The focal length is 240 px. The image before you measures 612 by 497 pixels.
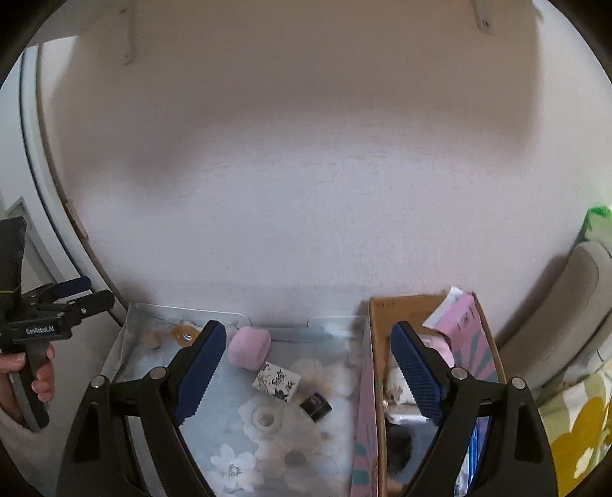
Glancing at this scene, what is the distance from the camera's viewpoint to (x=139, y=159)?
201 mm

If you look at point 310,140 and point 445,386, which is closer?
point 445,386

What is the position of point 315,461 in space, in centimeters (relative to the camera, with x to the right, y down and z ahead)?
(0.9, 24.4, 20.6)

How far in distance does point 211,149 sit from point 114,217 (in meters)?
0.200

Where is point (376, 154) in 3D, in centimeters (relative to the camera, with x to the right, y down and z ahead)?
(6.2, -9.4, 19.2)

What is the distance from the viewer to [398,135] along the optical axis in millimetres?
178

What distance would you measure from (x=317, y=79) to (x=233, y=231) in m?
0.182

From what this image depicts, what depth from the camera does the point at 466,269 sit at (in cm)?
26.5

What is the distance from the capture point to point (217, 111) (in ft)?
0.568

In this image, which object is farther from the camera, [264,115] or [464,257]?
[464,257]

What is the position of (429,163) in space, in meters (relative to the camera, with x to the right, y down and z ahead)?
(0.115, -0.091, 0.189)

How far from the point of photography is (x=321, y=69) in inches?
5.79

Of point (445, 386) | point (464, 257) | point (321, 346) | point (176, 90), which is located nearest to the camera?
point (445, 386)

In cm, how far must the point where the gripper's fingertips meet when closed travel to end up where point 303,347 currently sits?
23.0

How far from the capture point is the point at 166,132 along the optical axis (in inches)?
7.21

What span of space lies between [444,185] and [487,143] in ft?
0.226

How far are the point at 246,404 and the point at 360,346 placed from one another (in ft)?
0.607

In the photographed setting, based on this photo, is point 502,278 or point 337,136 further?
point 502,278

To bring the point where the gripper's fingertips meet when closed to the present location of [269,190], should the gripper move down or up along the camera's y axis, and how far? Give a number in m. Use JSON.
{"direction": "up", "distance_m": 0.104}

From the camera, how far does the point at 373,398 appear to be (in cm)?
19.3

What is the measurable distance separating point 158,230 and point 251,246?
13.2 centimetres

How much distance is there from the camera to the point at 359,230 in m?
0.245

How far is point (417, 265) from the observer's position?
0.269 m

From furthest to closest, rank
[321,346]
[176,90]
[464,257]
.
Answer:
[321,346]
[464,257]
[176,90]

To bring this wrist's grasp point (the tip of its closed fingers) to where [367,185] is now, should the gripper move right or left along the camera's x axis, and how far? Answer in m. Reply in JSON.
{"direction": "right", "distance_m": 0.056}

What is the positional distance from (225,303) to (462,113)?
385 mm

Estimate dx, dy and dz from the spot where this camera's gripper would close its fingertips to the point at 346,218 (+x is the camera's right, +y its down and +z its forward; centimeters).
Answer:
(3.8, -7.8, 10.9)
